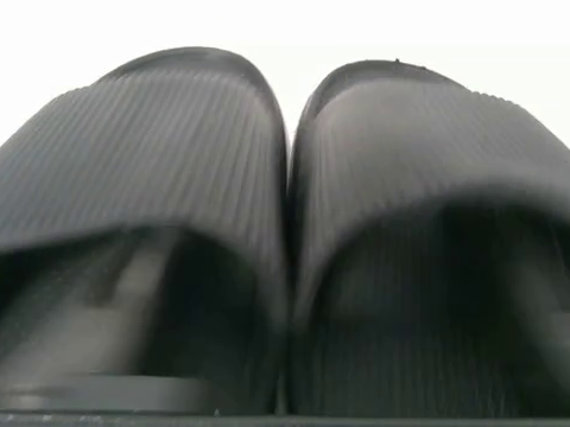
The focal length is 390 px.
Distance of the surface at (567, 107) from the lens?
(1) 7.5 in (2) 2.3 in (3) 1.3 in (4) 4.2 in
1
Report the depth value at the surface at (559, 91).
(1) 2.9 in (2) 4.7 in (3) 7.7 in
3
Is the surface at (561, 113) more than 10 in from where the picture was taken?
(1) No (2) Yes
1
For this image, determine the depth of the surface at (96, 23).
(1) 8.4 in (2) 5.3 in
1
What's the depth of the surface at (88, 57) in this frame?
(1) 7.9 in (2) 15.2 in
1
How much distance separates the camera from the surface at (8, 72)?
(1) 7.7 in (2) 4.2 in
1
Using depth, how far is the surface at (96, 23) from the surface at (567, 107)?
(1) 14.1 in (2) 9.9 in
2
